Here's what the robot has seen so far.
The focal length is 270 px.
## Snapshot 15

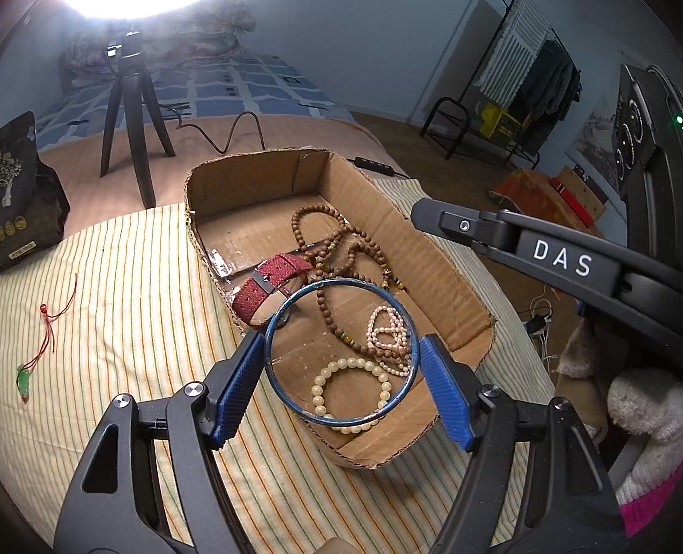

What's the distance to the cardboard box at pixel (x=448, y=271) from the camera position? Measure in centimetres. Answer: About 22.7 cm
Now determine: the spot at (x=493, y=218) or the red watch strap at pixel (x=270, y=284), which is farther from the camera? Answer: The red watch strap at pixel (x=270, y=284)
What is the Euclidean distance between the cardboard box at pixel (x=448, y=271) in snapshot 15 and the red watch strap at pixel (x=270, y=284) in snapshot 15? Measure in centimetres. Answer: About 15.5 cm
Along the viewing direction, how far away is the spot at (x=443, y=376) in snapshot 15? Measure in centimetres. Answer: About 8.8 cm
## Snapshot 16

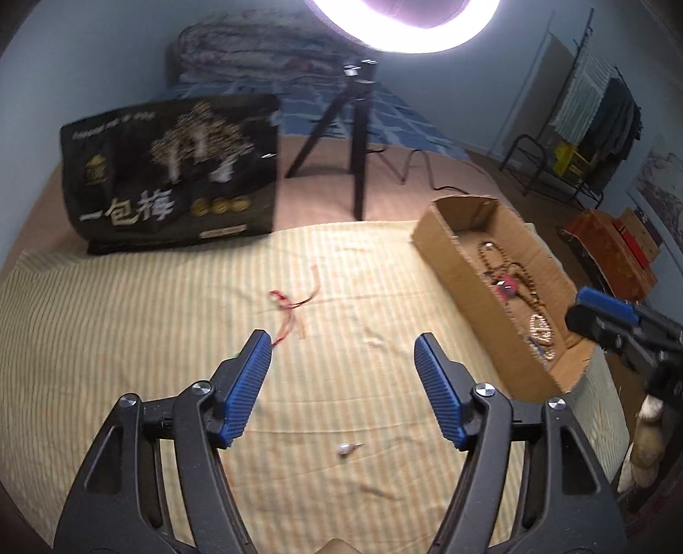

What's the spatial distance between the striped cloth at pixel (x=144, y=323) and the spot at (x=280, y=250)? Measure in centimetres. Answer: About 15.4 cm
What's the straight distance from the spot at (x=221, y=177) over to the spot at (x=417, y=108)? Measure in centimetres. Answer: About 170.0 cm
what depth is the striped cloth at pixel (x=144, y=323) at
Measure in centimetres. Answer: About 18.5 cm
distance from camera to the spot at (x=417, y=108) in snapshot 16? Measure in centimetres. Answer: About 144.8 cm
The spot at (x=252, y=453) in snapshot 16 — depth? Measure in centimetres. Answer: About 15.2 cm
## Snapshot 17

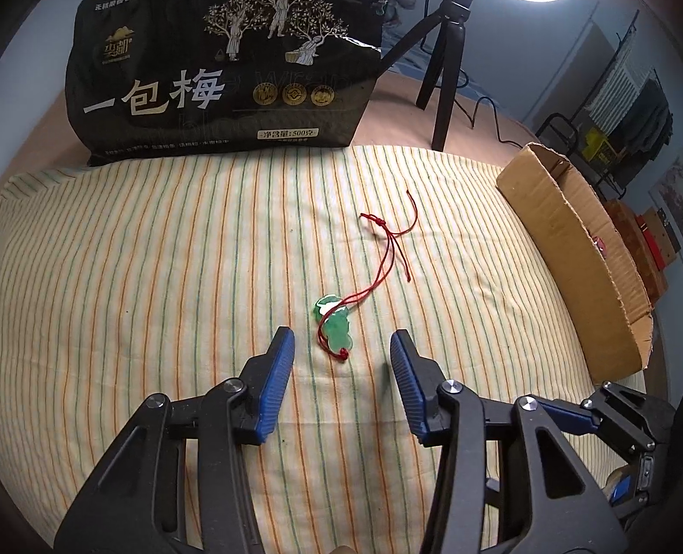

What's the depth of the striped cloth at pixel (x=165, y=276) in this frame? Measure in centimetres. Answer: About 11.8 cm
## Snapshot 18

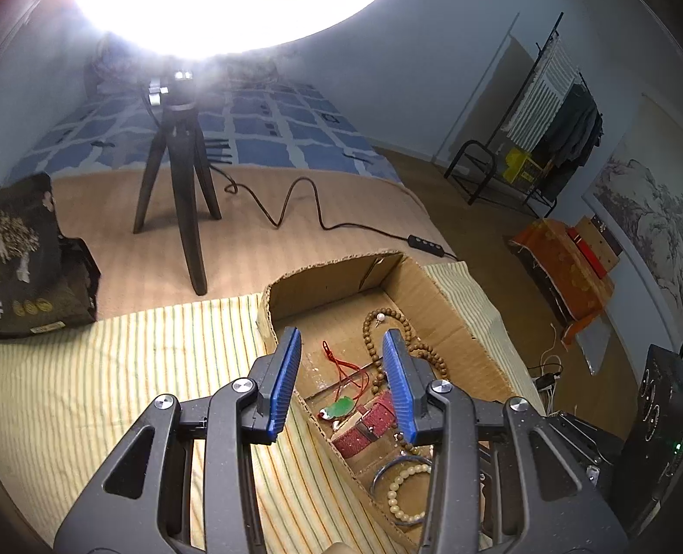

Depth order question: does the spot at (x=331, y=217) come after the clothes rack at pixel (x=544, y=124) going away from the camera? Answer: No
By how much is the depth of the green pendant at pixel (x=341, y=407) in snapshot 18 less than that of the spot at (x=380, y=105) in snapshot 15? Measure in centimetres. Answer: 141.1 cm
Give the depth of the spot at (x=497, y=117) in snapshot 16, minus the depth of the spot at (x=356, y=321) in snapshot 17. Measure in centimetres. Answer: 137.8 cm
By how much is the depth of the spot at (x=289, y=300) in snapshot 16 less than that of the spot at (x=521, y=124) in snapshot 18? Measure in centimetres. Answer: 103.2 cm
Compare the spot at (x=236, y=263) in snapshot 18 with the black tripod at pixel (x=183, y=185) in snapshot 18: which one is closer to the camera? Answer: The black tripod at pixel (x=183, y=185) in snapshot 18
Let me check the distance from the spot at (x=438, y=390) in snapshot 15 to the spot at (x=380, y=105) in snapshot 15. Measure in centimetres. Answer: About 200.3 cm
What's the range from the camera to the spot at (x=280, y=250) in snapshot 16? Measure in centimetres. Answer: About 27.1 cm
